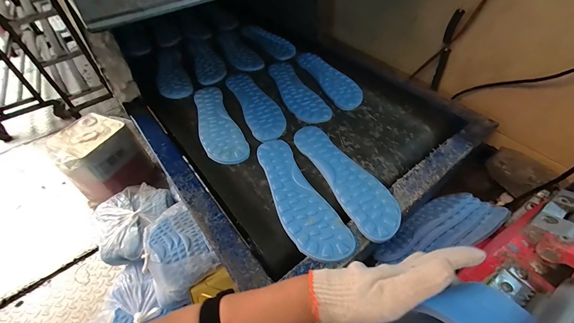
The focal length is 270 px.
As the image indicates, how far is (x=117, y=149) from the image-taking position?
1.15 meters

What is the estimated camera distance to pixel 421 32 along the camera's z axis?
2.011 feet

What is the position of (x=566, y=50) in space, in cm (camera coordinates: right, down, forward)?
(46.6, -18.5, 44.3)

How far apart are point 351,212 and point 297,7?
66.3 cm

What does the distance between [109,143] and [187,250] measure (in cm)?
68.3

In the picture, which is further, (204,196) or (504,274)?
(204,196)

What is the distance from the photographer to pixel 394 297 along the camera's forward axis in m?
0.22

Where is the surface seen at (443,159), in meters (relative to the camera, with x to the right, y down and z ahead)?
(0.288, -0.004, 0.491)

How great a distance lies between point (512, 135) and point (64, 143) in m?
1.49

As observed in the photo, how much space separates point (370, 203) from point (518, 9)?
0.44m

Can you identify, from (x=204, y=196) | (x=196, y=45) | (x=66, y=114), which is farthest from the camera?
(x=66, y=114)

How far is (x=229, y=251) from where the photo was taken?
395 mm

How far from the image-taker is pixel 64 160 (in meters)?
1.00

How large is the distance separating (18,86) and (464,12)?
2.40m

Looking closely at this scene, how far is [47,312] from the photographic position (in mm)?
983

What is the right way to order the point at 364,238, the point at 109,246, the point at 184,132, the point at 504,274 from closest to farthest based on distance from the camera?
the point at 504,274 → the point at 364,238 → the point at 184,132 → the point at 109,246

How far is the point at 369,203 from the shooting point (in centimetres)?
42.9

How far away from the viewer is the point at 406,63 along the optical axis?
2.170 feet

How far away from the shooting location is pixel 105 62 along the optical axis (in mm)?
533

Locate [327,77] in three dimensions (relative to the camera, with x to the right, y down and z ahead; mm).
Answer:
(106, -218, 689)

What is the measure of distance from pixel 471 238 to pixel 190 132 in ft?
1.88

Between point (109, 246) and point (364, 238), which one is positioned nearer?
point (364, 238)

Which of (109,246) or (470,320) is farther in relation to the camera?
(109,246)
